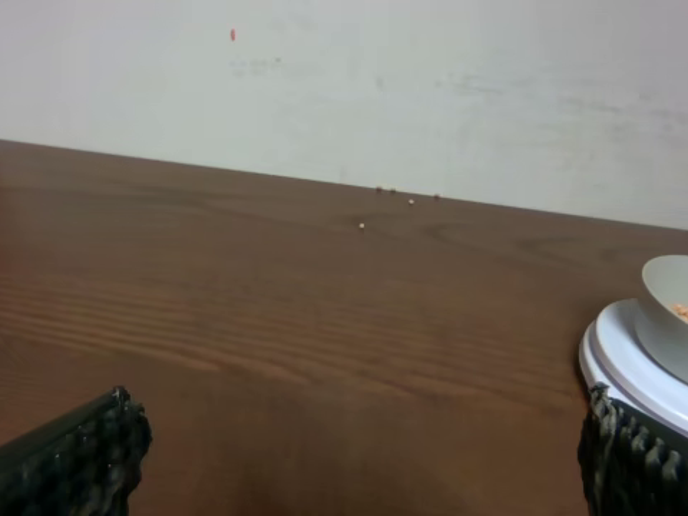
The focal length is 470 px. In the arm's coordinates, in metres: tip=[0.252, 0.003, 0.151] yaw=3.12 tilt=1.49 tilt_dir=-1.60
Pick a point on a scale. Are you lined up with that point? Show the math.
Scale: pixel (664, 409)
Where the gripper would land, going straight down: below the picture
Offset right in the picture ≈ 0.197 m
Offset up in the picture ≈ 0.132 m
Picture right, in the arm's axes = (cos(yaw), sin(yaw)) = (cos(3.12), sin(3.12)) = (-1.000, 0.022)
Picture up, in the arm's axes = (-sin(yaw), cos(yaw)) = (-0.022, -1.000)
Move = offset right × picture right + offset up × picture up = 0.197 × (-1.000, 0.022) + 0.132 × (-0.022, -1.000) = (-0.200, -0.128) m
Goal = tip + move = (0.252, 0.003) + (-0.200, -0.128) = (0.052, -0.125) m
Length of the move = √((-0.200)² + (-0.128)²) = 0.237 m
Lined up (within 0.02 m)? 0.237 ≥ 0.02, so no
